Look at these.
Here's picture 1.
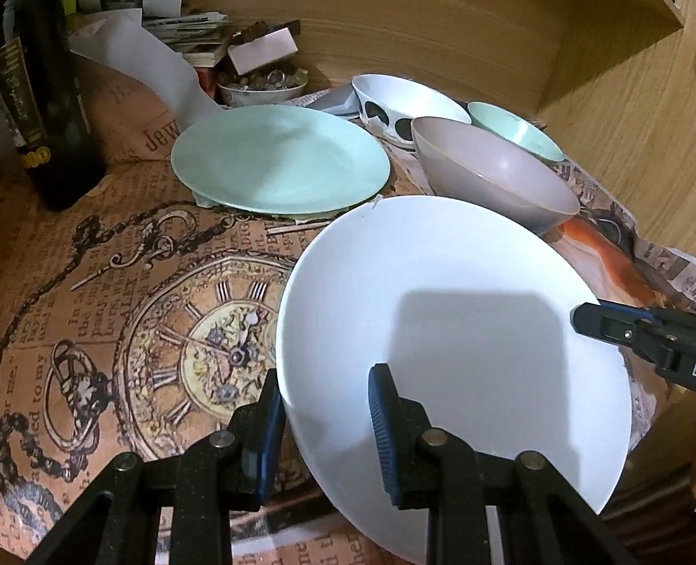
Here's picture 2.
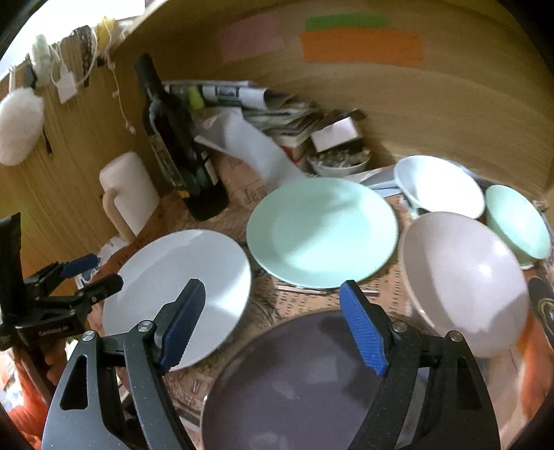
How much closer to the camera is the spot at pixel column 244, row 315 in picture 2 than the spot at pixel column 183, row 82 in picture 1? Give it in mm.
44
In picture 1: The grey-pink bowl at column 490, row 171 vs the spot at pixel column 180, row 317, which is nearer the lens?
spot at pixel column 180, row 317
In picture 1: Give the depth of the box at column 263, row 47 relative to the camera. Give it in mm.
283
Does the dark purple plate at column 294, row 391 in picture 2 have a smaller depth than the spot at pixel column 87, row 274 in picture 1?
yes
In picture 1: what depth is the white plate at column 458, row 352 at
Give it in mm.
153
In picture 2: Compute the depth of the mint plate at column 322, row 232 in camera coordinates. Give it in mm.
261
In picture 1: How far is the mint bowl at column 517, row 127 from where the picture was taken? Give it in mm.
406
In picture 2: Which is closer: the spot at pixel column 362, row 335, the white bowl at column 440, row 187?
spot at pixel column 362, row 335
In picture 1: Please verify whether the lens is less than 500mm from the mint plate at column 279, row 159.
yes
